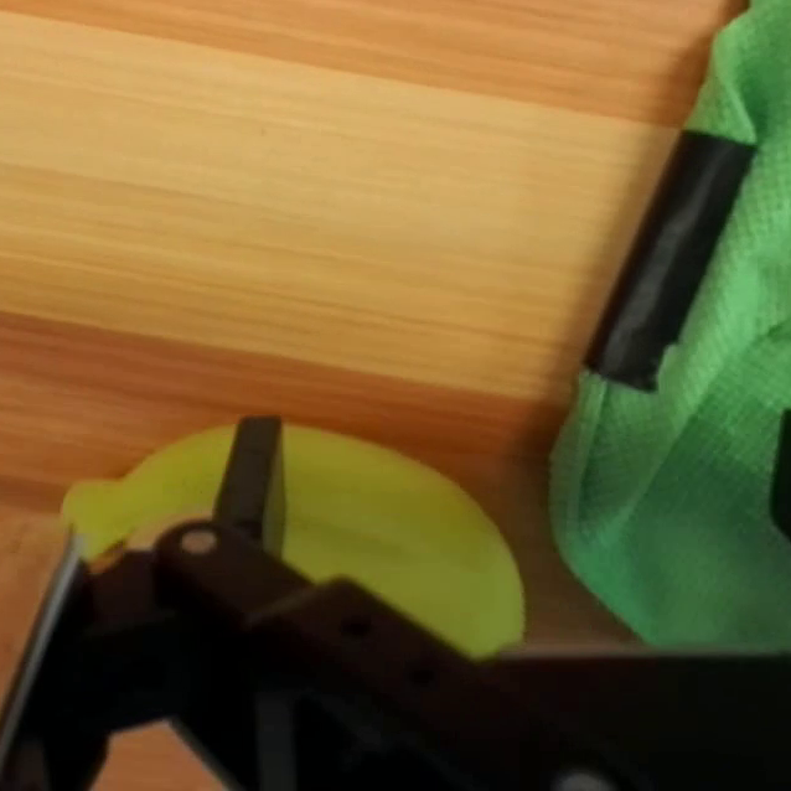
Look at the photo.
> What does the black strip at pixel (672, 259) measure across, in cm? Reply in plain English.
The black strip at pixel (672, 259) has a width of 1.5 cm.
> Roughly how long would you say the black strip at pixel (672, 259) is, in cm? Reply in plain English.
The estimate for the length of the black strip at pixel (672, 259) is 5.2 cm.
